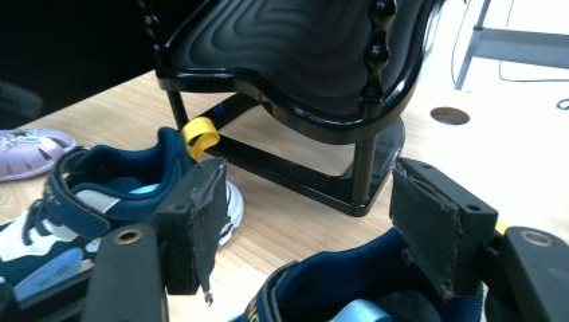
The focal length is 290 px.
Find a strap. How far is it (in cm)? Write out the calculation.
Location: (200, 134)
Opposite edges: (187, 148), (211, 123)
Apparent size = √((211 − 187)² + (148 − 123)²) = 35 px
Real size ≈ 2.7 cm
Distance from the camera = focal length × real size ÷ apparent size = 290 × 2.7 ÷ 35 = 22.4 cm
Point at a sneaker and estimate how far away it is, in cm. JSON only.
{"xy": [109, 191], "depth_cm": 19.8}
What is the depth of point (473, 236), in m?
0.069
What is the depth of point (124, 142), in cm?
40.1
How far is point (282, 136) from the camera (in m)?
0.387
